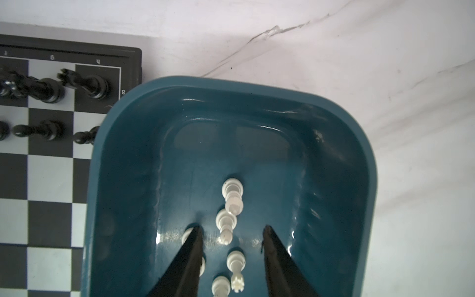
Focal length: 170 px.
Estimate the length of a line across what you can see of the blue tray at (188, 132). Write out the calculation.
Real size ≈ 16.3 cm
Edge pixels: (88, 184), (375, 195)
Size in pixels = √((375 - 88)² + (195 - 184)²) = 287 px
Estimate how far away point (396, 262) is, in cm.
17.1
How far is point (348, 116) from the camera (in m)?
0.094
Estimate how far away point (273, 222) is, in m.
0.161
